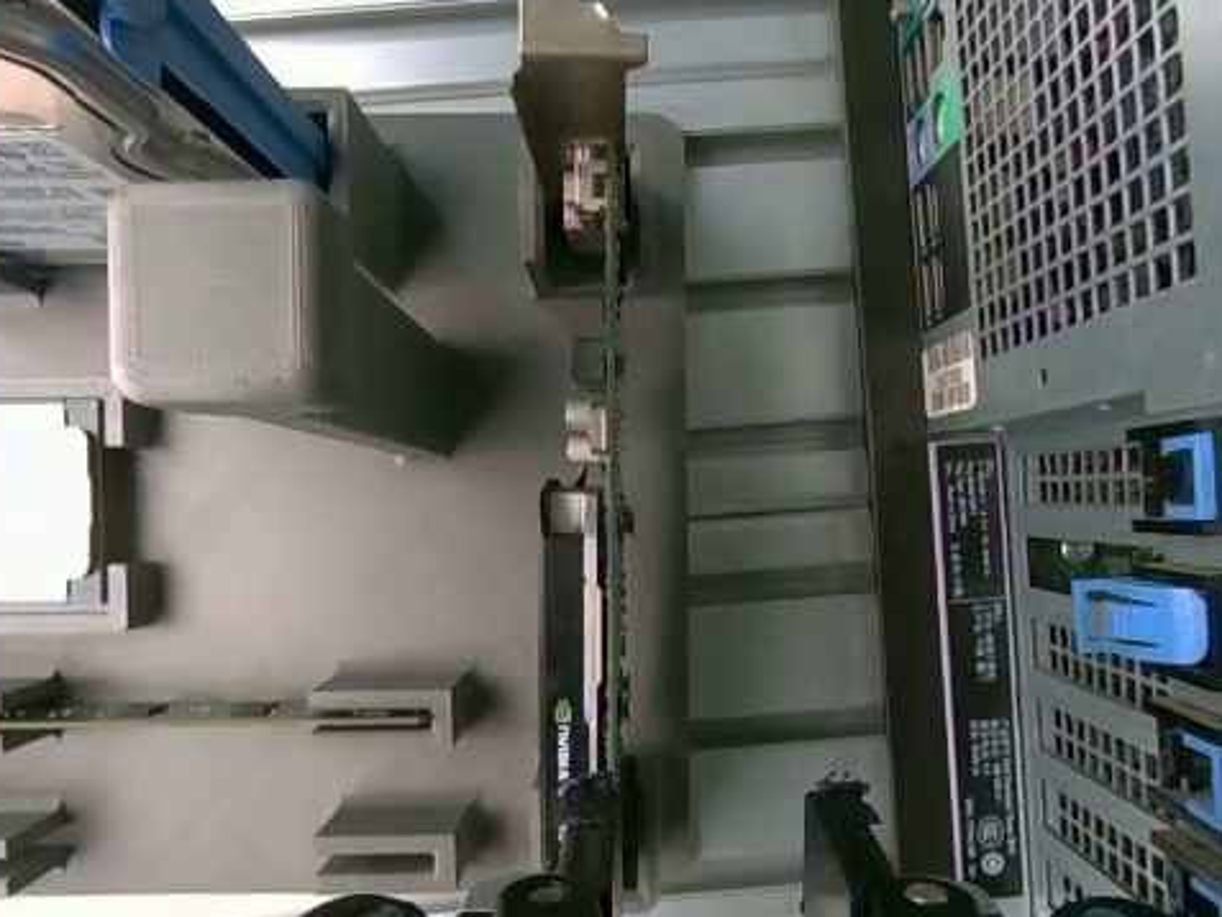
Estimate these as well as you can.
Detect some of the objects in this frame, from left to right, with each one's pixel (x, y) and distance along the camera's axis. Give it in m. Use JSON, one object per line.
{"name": "gray plastic block", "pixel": [254, 300], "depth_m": 0.129}
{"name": "gray plastic block", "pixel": [349, 700], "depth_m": 0.246}
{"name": "gray plastic block", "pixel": [367, 843], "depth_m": 0.250}
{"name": "gray plastic block", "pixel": [370, 185], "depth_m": 0.244}

